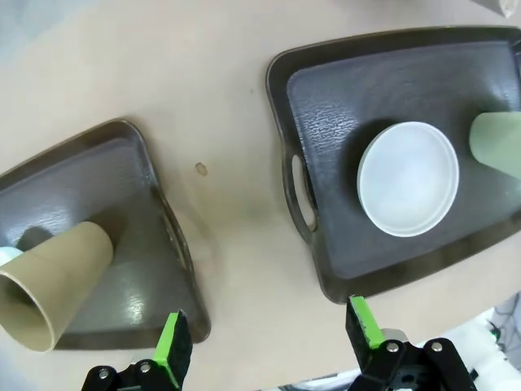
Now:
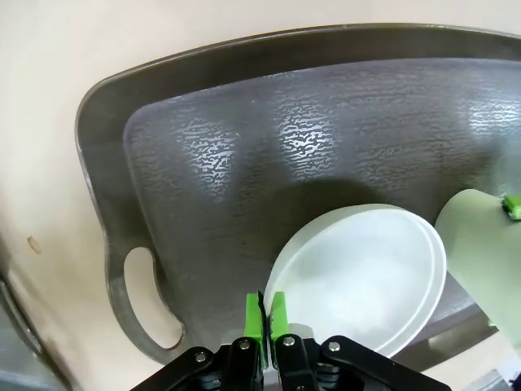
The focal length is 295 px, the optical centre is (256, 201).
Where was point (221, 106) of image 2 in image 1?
[340, 71]
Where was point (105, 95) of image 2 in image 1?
[282, 61]
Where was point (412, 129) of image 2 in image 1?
[437, 83]
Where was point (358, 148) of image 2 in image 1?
[410, 94]
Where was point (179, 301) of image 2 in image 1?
[317, 195]
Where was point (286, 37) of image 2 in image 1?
[371, 35]
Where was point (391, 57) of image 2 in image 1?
[421, 44]
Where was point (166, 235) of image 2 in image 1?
[311, 147]
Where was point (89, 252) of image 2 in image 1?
[257, 164]
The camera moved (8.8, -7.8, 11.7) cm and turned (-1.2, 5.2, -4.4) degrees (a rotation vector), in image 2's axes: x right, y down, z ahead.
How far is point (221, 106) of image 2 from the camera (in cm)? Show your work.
Same point in image 1: (340, 71)
Lens distortion: too large to triangulate
Depth ≈ 15.4 cm
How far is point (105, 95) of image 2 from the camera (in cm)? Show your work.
Same point in image 1: (282, 61)
Lens distortion: too large to triangulate
Depth ≈ 13.0 cm
